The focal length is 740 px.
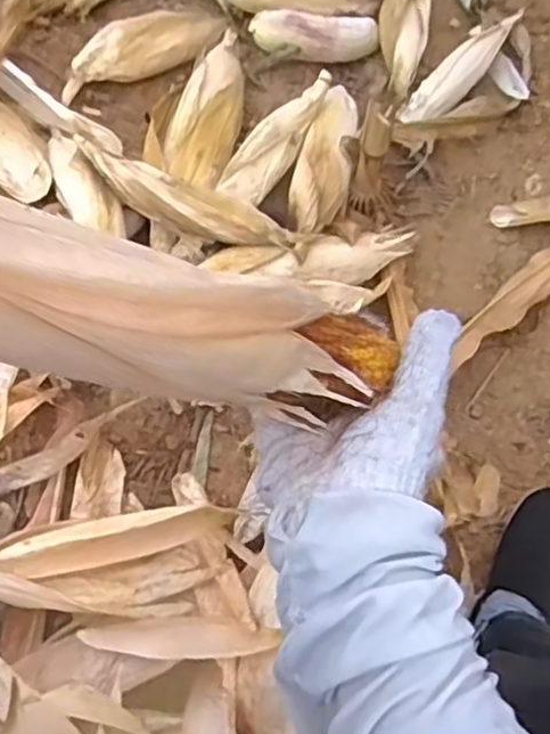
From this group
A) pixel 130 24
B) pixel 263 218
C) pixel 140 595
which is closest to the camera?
pixel 140 595

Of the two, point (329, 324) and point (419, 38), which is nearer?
point (329, 324)

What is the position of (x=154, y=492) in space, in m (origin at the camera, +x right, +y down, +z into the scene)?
(-0.137, 0.143, 0.829)

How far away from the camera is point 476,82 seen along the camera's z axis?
1.00m

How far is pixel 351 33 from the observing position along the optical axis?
3.304 feet

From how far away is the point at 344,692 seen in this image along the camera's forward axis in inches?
12.88

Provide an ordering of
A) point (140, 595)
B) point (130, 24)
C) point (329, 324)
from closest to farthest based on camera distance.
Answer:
point (329, 324) → point (140, 595) → point (130, 24)

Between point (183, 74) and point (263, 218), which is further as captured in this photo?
point (183, 74)

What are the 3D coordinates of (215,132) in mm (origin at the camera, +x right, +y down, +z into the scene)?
(-75, -293, 927)

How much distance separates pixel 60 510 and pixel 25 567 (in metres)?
0.07

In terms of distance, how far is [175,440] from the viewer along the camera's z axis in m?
0.86

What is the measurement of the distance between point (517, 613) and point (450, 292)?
412 mm

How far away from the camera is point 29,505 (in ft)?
2.64

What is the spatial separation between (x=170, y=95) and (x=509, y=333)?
20.97 inches

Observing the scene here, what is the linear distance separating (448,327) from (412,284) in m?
0.55

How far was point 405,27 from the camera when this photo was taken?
3.224 ft

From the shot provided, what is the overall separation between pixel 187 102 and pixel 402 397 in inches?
27.27

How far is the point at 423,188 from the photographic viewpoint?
0.99 meters

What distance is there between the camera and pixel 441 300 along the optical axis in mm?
948

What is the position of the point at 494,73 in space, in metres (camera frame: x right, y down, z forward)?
(0.297, -0.397, 1.017)

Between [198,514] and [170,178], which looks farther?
[170,178]

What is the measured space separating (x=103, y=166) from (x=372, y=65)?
0.44 meters

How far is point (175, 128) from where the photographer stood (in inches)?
36.52
